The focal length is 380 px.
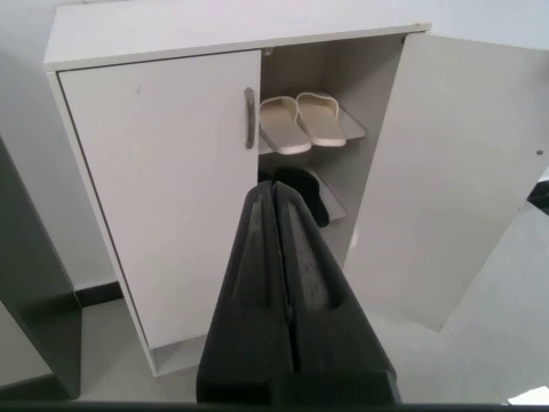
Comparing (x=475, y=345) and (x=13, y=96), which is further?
(x=475, y=345)

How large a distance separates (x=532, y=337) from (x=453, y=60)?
920mm

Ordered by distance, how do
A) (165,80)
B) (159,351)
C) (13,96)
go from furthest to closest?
(159,351) → (13,96) → (165,80)

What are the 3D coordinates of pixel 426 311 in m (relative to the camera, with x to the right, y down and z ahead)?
(0.338, 0.238, 0.863)

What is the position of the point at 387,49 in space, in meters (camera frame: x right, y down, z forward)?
(0.176, -0.247, 0.608)

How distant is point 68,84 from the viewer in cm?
40.5

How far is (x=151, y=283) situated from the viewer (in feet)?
2.145

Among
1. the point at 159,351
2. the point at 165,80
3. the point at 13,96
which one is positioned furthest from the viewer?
the point at 159,351

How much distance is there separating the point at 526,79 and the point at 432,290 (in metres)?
0.451

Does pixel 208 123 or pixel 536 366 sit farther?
pixel 536 366

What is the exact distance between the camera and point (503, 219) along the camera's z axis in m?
0.652

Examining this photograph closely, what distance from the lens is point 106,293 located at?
1018 mm

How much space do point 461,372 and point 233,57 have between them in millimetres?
981

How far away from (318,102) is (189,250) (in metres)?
0.364

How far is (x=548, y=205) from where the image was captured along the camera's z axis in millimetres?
1555

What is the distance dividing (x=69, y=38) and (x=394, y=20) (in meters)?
0.445

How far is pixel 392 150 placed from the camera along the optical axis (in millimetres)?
673

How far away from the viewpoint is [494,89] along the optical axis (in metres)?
0.551

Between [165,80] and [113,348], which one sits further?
[113,348]

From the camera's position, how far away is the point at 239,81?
49.0 centimetres

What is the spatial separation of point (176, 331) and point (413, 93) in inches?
25.04

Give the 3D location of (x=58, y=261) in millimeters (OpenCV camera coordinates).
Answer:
(-534, 138, 879)

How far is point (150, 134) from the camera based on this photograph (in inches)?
18.96
